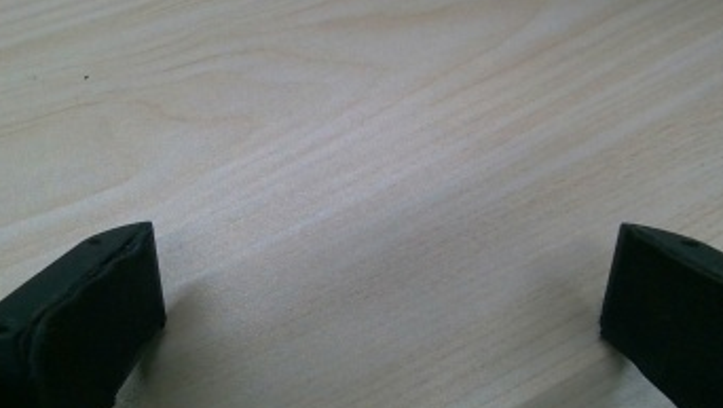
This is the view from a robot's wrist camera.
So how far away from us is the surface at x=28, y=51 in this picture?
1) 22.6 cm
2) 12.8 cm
2
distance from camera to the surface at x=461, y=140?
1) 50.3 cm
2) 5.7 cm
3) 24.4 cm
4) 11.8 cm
4
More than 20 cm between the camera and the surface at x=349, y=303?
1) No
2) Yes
1
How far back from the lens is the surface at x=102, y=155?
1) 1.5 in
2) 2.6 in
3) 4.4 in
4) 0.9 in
3
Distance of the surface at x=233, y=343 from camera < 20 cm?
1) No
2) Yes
2
